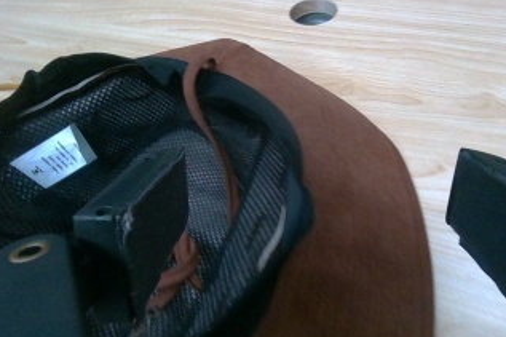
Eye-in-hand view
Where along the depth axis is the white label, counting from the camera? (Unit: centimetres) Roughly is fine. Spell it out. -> twenty-two centimetres
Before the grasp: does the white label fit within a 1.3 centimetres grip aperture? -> no
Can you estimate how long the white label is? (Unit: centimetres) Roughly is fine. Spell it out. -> four centimetres
